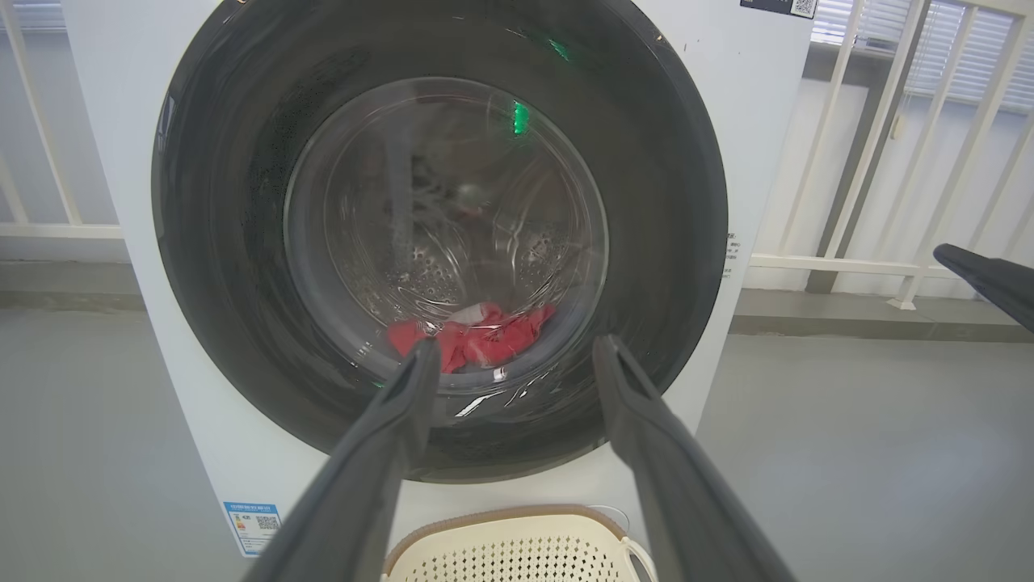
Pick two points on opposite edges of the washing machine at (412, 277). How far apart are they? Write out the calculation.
Actual size ≈ 59.4 cm
Endpoints: (138, 277), (741, 277)
Apparent size = 741 - 138 = 603 px
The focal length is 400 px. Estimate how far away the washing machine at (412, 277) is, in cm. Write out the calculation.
Depth = focal length × actual size / apparent size = 400 × 59.4 / 603 = 39.4 cm
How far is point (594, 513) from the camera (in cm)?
50.8
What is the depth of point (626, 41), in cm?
27.7
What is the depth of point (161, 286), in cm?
36.7
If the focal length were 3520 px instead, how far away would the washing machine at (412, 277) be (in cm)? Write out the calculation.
Depth = focal length × actual size / apparent size = 3520 × 59.4 / 603 = 346.7 cm
